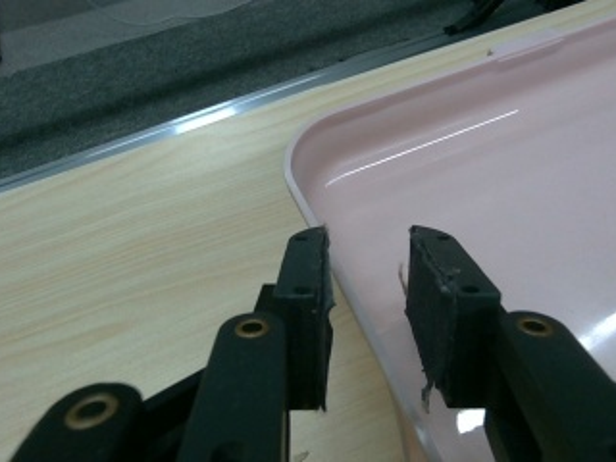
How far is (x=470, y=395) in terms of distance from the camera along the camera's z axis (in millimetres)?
78

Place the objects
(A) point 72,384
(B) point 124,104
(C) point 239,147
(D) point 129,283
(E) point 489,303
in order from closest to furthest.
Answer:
(E) point 489,303 → (A) point 72,384 → (D) point 129,283 → (C) point 239,147 → (B) point 124,104

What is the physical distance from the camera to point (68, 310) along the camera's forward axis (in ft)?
0.737

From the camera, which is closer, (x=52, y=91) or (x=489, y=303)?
(x=489, y=303)

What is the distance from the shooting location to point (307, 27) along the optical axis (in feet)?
4.162

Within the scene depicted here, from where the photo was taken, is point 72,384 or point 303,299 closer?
point 303,299

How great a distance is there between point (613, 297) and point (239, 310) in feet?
0.602

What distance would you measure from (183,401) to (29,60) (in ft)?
5.079

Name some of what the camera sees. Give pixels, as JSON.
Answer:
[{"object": "lid", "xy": [553, 193]}]

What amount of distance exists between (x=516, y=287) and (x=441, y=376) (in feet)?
0.450

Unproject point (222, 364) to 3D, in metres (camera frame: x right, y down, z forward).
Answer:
(-0.012, 0.020, 0.062)

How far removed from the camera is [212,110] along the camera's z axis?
1094 mm

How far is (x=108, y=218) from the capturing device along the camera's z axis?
250mm

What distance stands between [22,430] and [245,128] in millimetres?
197

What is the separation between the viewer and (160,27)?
131.5cm

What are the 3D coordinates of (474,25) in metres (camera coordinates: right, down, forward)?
(0.492, -0.607, 1.198)

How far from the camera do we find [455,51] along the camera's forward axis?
0.982 feet

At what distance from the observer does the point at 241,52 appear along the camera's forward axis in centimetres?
123.4
